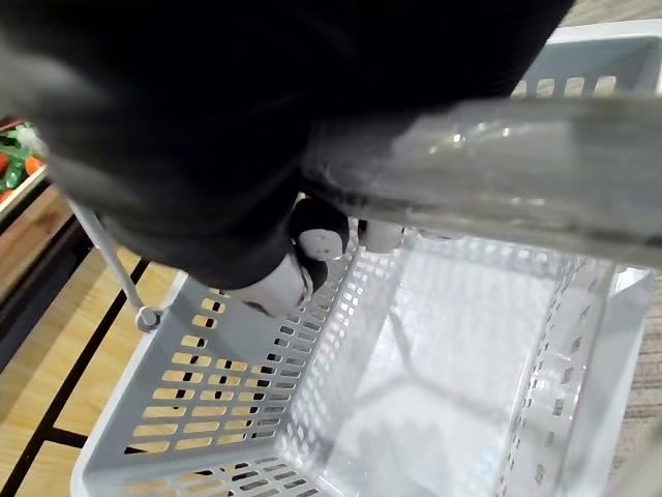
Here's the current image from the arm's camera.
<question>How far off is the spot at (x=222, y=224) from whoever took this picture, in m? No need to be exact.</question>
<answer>0.07 m</answer>
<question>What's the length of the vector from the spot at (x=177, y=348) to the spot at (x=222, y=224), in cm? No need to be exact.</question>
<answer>22 cm</answer>
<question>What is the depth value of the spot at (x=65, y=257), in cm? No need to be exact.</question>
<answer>49 cm</answer>
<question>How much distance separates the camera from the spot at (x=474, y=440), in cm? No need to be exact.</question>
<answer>27 cm</answer>
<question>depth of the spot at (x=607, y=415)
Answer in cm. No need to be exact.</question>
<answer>12 cm</answer>
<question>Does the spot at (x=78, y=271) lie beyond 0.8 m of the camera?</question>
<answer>no</answer>
